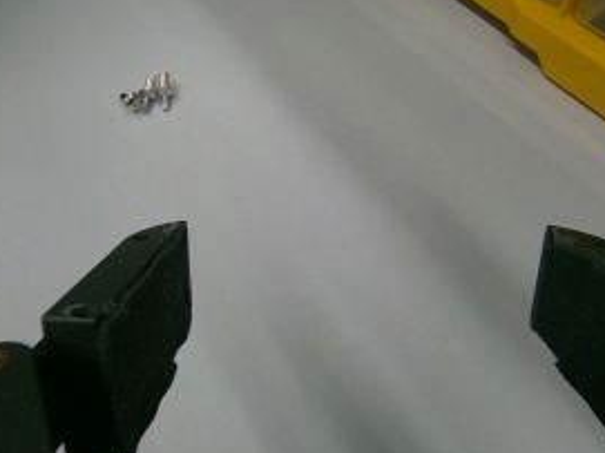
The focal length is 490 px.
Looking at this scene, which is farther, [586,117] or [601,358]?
[586,117]

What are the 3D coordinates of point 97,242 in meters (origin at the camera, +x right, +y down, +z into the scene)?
(-0.086, 0.006, 0.206)

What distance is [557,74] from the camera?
23.6 cm

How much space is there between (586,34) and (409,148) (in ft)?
0.334

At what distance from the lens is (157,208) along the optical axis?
21.3 centimetres

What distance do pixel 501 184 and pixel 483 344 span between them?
0.074 meters

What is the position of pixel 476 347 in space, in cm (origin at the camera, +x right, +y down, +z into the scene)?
(6.3, 4.4, 17.5)

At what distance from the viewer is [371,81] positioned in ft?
0.804

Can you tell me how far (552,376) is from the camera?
0.169 m

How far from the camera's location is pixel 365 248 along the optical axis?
198 millimetres

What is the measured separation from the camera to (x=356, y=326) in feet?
0.596

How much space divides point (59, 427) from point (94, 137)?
0.193 metres

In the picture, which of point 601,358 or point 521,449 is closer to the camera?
point 601,358

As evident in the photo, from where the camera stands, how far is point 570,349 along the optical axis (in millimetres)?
88

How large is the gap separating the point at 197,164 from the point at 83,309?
161 millimetres

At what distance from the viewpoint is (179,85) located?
0.822 ft

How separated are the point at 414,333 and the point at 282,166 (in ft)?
0.307

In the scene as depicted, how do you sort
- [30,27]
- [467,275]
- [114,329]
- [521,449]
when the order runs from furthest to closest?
[30,27] > [467,275] > [521,449] > [114,329]

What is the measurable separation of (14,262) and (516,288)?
0.203 m

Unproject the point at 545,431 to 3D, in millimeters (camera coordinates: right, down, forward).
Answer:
(81, 68, 160)

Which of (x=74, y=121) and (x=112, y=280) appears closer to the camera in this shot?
(x=112, y=280)

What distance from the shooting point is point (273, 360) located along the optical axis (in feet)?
0.581

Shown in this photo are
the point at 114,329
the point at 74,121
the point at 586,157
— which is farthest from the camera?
the point at 74,121
